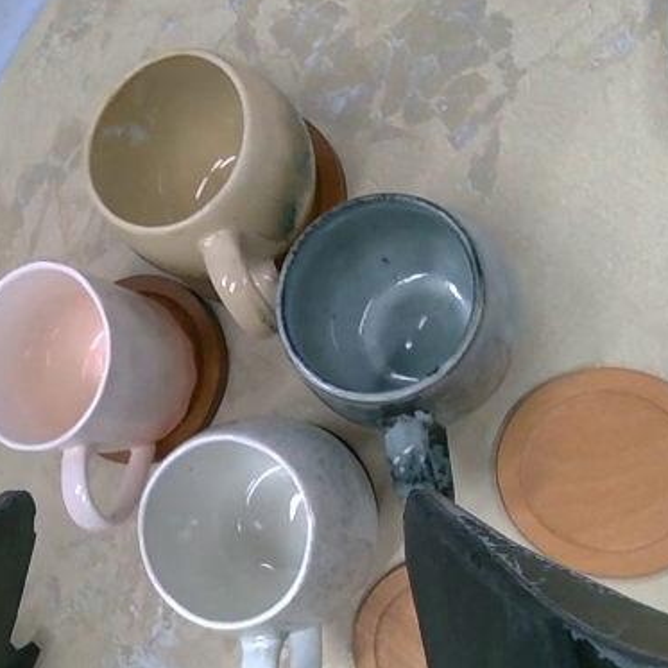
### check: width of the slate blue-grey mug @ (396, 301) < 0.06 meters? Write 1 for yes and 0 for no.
0

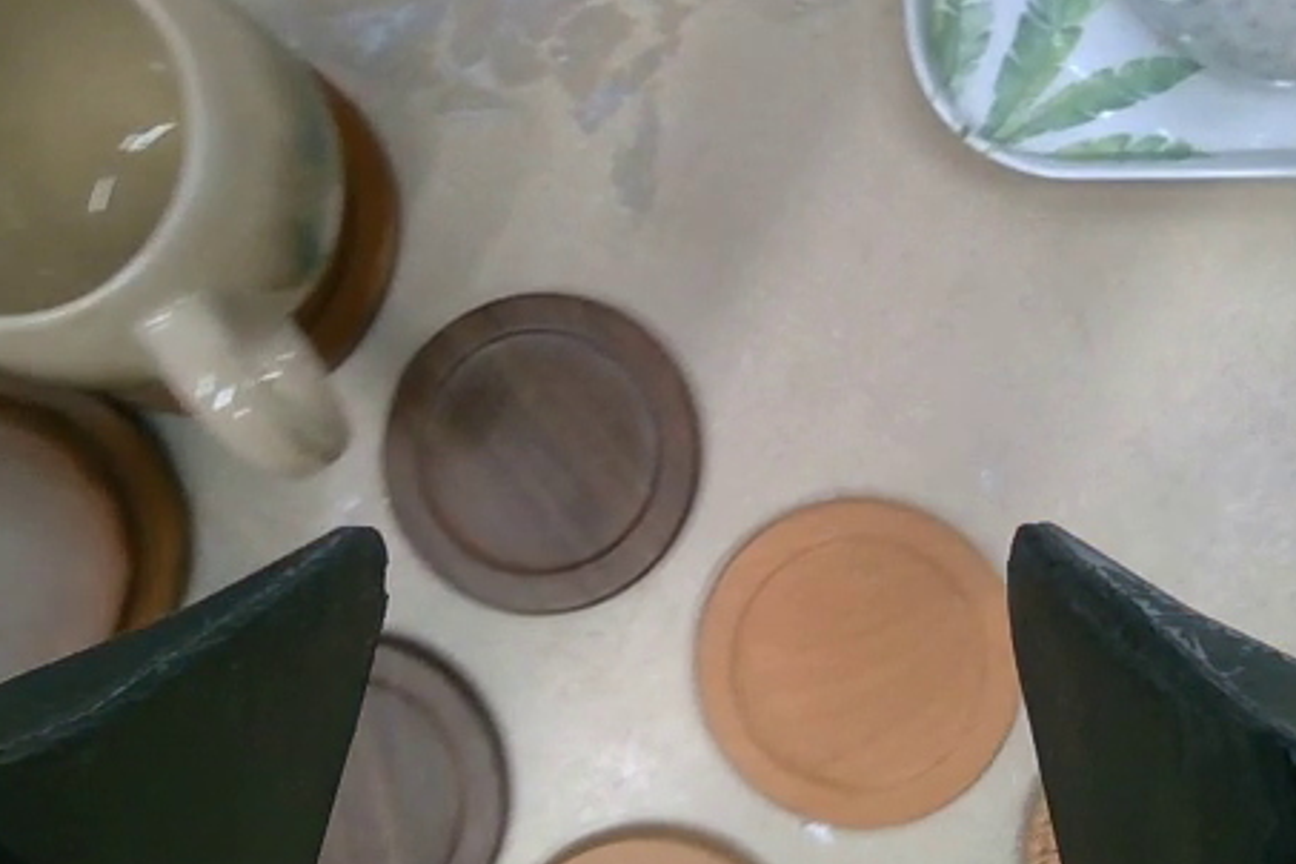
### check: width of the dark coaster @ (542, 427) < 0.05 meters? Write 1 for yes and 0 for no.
0

